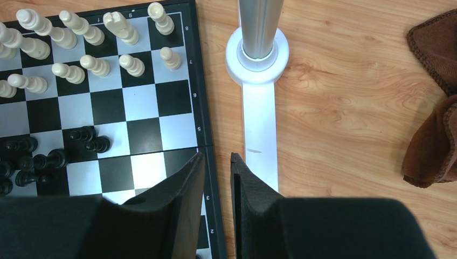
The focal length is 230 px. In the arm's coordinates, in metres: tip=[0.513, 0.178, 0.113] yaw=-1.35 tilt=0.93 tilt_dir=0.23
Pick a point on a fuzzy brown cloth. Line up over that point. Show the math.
Fuzzy brown cloth: pixel (429, 167)
Where the gripper would land: (222, 153)
Gap right in the image ≈ 0.186 m
Gap up in the image ≈ -0.012 m
Image right, in the arm's axes = (cos(yaw), sin(yaw)) = (cos(-1.35), sin(-1.35)) = (0.219, -0.976)
Image up, in the arm's axes = (-sin(yaw), cos(yaw)) = (0.976, 0.219)
Move = gap right * image right + gap up * image up = 0.186 * (0.219, -0.976) + (-0.012) * (0.976, 0.219) = (0.029, -0.184) m
Goal = tip + move = (0.513, 0.178) + (0.029, -0.184) = (0.542, -0.006) m
Length of the move = sqrt(0.029^2 + (-0.184)^2) = 0.186 m
Already lined up (within 0.02 m)? 0.186 >= 0.02, so no
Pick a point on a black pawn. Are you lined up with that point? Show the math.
Black pawn: pixel (99, 145)
Where the gripper would land: (222, 153)
Gap right in the image ≈ -0.109 m
Gap up in the image ≈ 0.008 m
Image right, in the arm's axes = (cos(yaw), sin(yaw)) = (cos(-1.35), sin(-1.35)) = (0.219, -0.976)
Image up, in the arm's axes = (-sin(yaw), cos(yaw)) = (0.976, 0.219)
Move = gap right * image right + gap up * image up = -0.109 * (0.219, -0.976) + 0.008 * (0.976, 0.219) = (-0.016, 0.108) m
Goal = tip + move = (0.513, 0.178) + (-0.016, 0.108) = (0.497, 0.286) m
Length of the move = sqrt((-0.016)^2 + 0.108^2) = 0.109 m
Lined up (within 0.02 m)? 0.109 >= 0.02, so no
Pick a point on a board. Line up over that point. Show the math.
Board: pixel (146, 110)
Where the gripper would land: (222, 153)
Gap right in the image ≈ -0.071 m
Gap up in the image ≈ 0.041 m
Image right, in the arm's axes = (cos(yaw), sin(yaw)) = (cos(-1.35), sin(-1.35)) = (0.219, -0.976)
Image up, in the arm's axes = (-sin(yaw), cos(yaw)) = (0.976, 0.219)
Move = gap right * image right + gap up * image up = -0.071 * (0.219, -0.976) + 0.041 * (0.976, 0.219) = (0.024, 0.078) m
Goal = tip + move = (0.513, 0.178) + (0.024, 0.078) = (0.537, 0.256) m
Length of the move = sqrt(0.024^2 + 0.078^2) = 0.082 m
Already lined up (within 0.02 m)? 0.082 >= 0.02, so no
